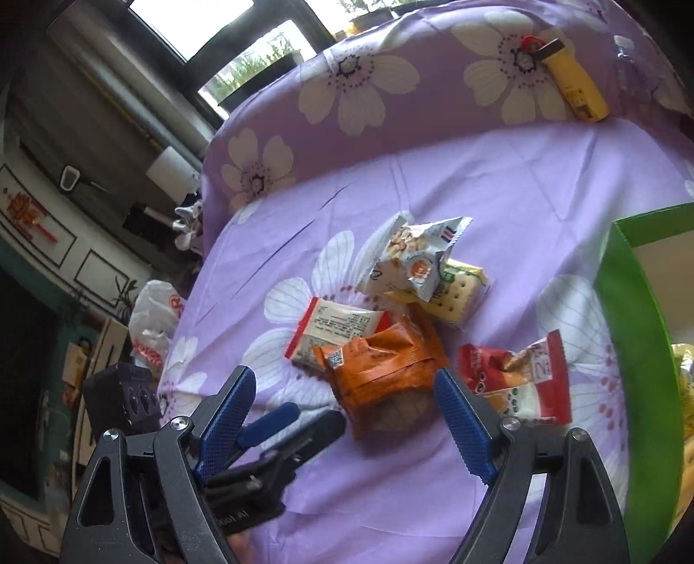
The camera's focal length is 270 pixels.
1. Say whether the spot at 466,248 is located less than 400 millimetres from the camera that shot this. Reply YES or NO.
YES
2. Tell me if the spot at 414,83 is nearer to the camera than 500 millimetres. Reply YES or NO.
YES
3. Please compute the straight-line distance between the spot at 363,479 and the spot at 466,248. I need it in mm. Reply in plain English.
The distance from the spot at 363,479 to the spot at 466,248 is 215 millimetres.
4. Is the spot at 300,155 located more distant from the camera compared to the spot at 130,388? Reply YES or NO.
YES
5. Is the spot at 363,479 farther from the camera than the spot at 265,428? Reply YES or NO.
NO
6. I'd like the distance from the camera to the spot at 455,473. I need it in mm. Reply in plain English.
The depth of the spot at 455,473 is 140 millimetres.
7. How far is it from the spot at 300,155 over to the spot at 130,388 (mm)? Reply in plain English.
The straight-line distance between the spot at 300,155 and the spot at 130,388 is 486 millimetres.
